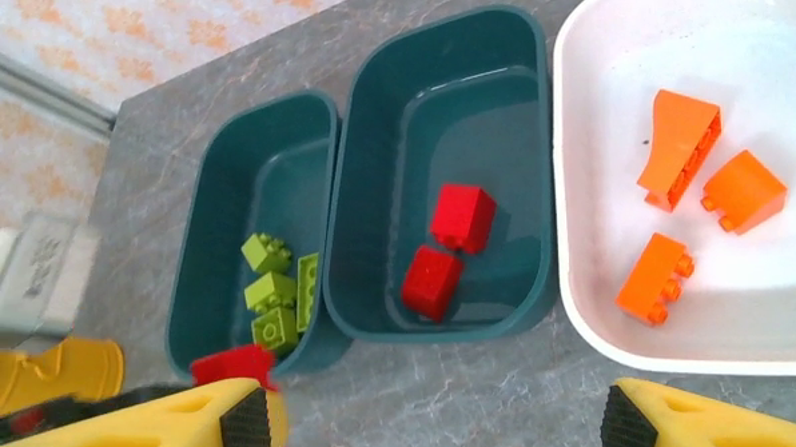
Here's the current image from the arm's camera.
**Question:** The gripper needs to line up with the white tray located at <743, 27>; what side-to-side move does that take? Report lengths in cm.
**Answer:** right by 20.4 centimetres

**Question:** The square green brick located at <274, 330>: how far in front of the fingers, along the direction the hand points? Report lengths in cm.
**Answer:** 27.1 centimetres

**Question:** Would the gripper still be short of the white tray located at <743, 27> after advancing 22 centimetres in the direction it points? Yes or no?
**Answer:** yes

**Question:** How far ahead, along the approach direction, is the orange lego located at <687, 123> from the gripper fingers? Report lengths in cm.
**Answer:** 23.5 centimetres

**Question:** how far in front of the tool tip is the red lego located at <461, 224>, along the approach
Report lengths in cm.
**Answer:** 25.4 centimetres

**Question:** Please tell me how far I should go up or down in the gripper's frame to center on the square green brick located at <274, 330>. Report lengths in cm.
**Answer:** down by 20.6 centimetres

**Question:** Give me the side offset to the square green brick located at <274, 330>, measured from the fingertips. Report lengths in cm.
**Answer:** left by 13.1 centimetres

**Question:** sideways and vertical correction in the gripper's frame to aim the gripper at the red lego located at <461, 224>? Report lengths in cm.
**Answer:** right by 1.9 centimetres, down by 9.9 centimetres

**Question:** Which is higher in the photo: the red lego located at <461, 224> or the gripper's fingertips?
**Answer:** the red lego located at <461, 224>

